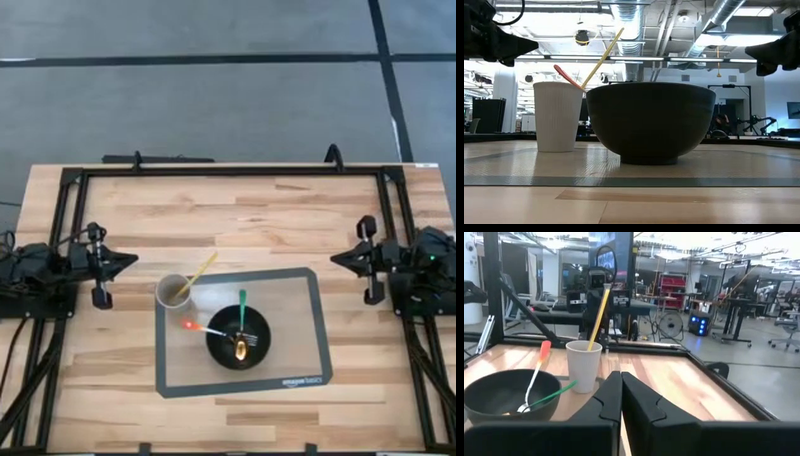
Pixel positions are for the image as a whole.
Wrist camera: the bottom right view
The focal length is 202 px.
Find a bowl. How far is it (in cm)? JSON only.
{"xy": [511, 395], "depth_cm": 37.1}
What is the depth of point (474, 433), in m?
0.04
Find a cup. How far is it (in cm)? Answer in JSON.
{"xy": [584, 365], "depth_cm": 43.4}
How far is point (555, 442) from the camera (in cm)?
3.6
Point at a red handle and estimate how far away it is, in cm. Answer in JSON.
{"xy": [543, 350], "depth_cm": 41.3}
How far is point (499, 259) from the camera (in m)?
0.67
